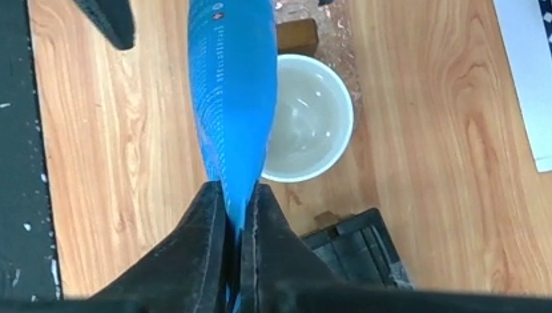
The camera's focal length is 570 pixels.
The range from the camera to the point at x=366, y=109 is 18.9 in.
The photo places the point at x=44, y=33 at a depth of 18.7 in.
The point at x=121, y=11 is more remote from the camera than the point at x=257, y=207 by 1.3 in.
